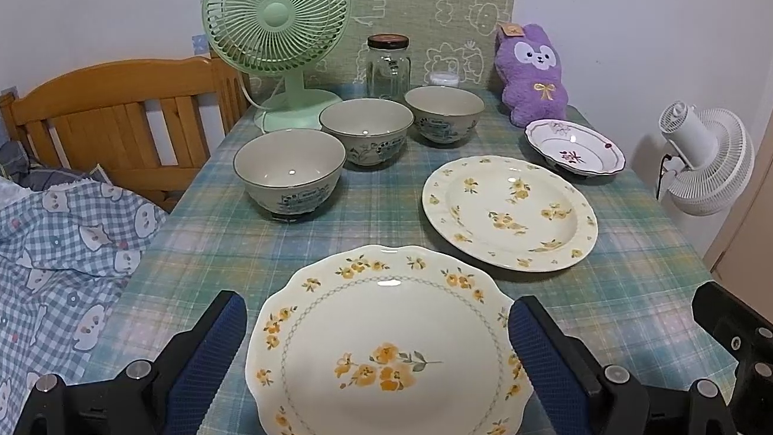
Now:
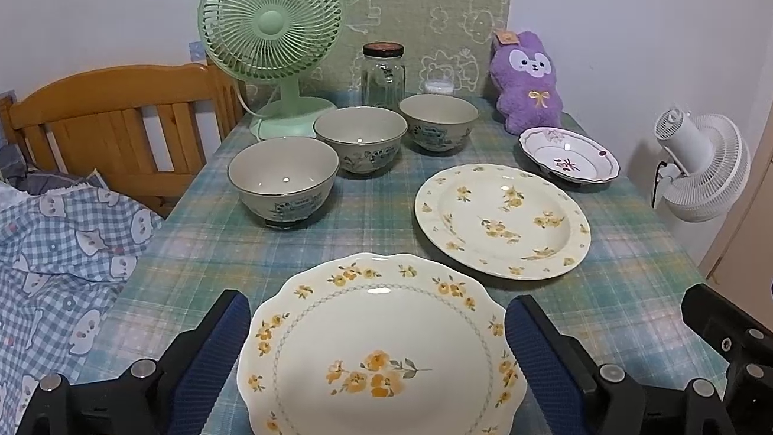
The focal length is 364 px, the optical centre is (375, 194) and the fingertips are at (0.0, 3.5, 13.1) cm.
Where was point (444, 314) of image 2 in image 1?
[454, 306]
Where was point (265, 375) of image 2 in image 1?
[274, 369]
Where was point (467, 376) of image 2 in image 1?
[477, 369]
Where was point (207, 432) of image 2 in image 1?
[214, 427]
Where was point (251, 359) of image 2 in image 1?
[259, 352]
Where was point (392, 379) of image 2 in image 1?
[402, 372]
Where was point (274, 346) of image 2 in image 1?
[282, 339]
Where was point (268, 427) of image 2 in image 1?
[277, 421]
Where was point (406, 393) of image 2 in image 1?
[416, 387]
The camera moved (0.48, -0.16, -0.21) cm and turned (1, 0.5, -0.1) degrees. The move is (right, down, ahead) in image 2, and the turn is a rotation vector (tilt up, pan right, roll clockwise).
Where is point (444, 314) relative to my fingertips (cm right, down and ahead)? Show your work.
In image 1: (454, 306)
Lens distortion: small
With the camera's turn undone = (454, 306) rotated by (-1, -0.5, 0.1) degrees = (451, 313)
Parallax in x = 451 - 444 = 7 px, too small to triangulate
Depth ≈ 29.9 cm
Right of the camera ≈ 6.0 cm
Down from the camera ≈ 10.4 cm
From the fingertips = (right, down, depth) - fingertips = (6.0, 10.4, 29.9) - (0.0, 3.5, 13.1) = (6.0, 6.9, 16.8) cm
Would closing now pinch that exact spot? no
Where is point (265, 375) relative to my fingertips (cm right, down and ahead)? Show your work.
In image 1: (274, 369)
Lens distortion: too large to triangulate
Depth ≈ 23.8 cm
Right of the camera ≈ -8.2 cm
Down from the camera ≈ 13.5 cm
From the fingertips = (right, down, depth) - fingertips = (-8.2, 13.5, 23.8) - (0.0, 3.5, 13.1) = (-8.2, 10.0, 10.7) cm
Would closing now pinch that exact spot? no
